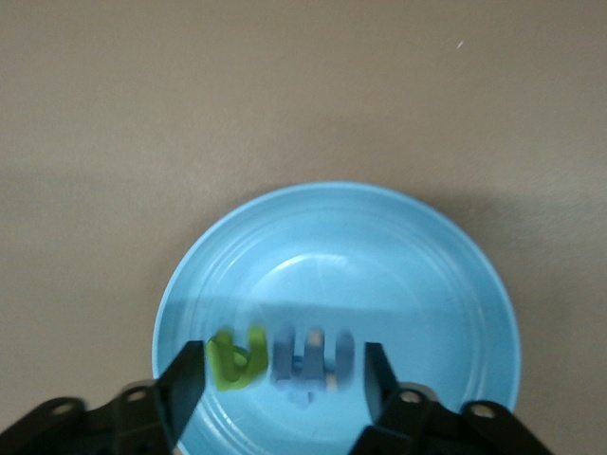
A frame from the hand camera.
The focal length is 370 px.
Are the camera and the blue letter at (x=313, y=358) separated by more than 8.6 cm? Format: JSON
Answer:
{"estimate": true}
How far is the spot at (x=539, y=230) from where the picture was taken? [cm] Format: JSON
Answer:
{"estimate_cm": 21}
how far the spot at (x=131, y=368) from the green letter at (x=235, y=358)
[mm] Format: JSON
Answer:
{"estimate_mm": 71}
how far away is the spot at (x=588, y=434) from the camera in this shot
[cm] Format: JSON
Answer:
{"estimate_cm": 22}
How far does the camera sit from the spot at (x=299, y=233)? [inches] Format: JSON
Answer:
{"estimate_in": 8}
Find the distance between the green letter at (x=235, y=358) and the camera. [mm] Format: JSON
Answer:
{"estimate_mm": 217}
